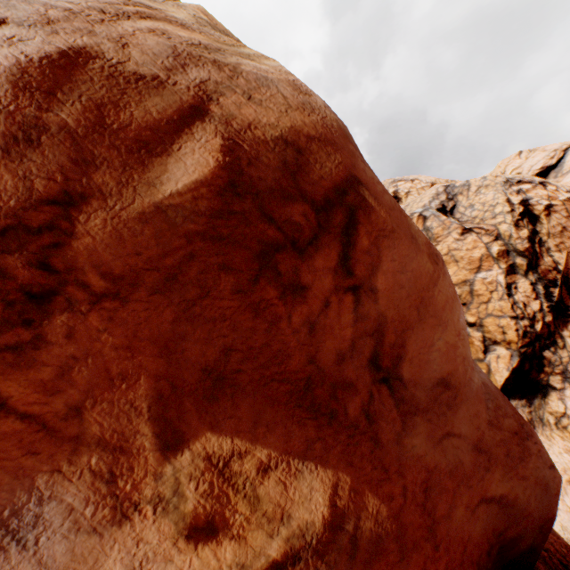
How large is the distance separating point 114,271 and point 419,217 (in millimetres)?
25704

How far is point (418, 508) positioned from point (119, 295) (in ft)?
15.3

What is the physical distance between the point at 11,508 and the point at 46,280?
6.36ft

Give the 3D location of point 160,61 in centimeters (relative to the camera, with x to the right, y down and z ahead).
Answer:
(-150, -269, 344)

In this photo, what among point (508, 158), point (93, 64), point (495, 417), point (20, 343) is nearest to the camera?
point (20, 343)

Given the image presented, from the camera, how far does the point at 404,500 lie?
148 inches

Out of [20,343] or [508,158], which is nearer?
[20,343]

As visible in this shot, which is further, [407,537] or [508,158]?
[508,158]

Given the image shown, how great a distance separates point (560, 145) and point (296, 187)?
74.0 m

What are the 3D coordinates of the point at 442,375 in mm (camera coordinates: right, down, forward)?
(2691, 1548, 4879)

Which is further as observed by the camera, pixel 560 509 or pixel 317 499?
pixel 560 509

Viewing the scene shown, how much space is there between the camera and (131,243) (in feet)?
9.74

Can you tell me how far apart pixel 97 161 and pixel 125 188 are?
0.38 m

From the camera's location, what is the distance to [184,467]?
115 inches

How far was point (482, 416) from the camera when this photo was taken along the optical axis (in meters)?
5.41

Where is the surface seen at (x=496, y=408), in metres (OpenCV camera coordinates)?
(4.44, 2.59, 5.98)

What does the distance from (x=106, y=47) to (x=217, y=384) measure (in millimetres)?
4061

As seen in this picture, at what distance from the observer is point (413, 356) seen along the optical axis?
461 centimetres

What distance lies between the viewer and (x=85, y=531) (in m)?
2.49

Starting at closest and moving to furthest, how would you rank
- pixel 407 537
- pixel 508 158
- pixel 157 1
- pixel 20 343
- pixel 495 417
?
1. pixel 20 343
2. pixel 407 537
3. pixel 157 1
4. pixel 495 417
5. pixel 508 158

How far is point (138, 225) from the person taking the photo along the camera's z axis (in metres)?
2.99

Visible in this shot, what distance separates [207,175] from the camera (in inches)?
127

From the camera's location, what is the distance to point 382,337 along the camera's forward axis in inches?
169
